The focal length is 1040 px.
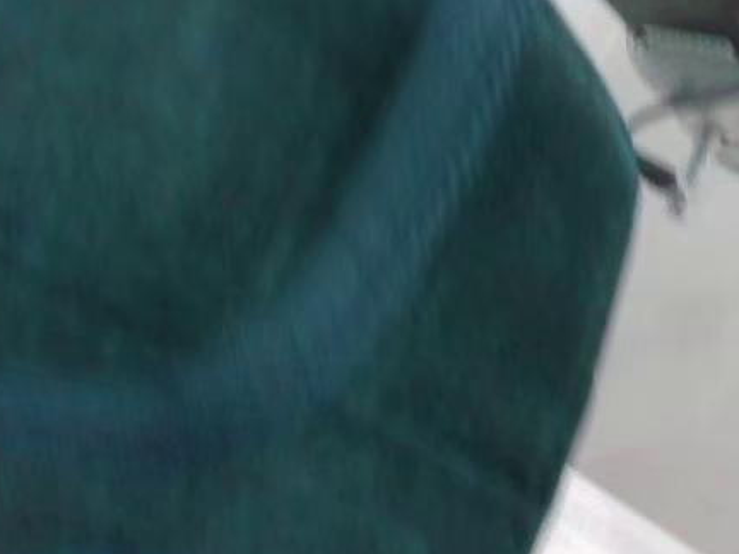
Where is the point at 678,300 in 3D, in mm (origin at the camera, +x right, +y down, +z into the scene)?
(479, 37, 1652)

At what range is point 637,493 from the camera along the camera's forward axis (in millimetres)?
1669

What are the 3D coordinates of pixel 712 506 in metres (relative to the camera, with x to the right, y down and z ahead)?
(0.528, 0.357, 1.639)

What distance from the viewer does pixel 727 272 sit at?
163.3 cm

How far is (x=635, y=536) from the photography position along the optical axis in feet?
2.407

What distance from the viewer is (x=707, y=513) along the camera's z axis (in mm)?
1642

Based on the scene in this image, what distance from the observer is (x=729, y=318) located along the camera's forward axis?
1.633 meters

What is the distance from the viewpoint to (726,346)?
1633 mm

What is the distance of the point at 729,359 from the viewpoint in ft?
5.356

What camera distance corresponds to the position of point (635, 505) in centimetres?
166.9

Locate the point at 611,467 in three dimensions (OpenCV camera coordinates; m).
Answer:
(0.385, 0.305, 1.679)

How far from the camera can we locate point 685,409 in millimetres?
1649
